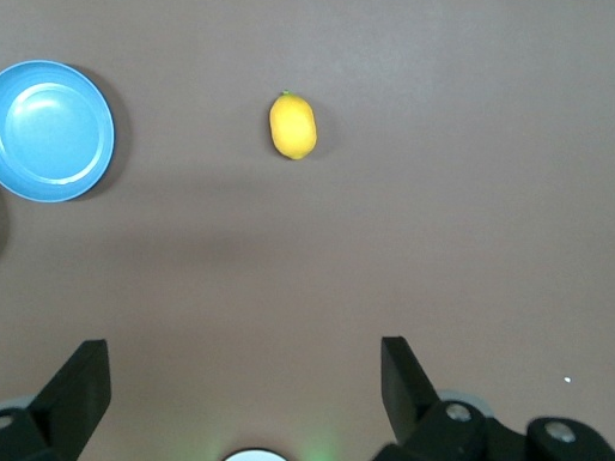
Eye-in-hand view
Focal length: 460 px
Prompt: Would it be a mistake to say the blue plate at (43, 126) is bigger than the lemon? Return JSON.
Response: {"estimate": "no"}

Prompt: Would a photo of the lemon taken from the same distance as one of the blue plate at (43, 126) show it smaller? Return JSON.
Response: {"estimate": "yes"}

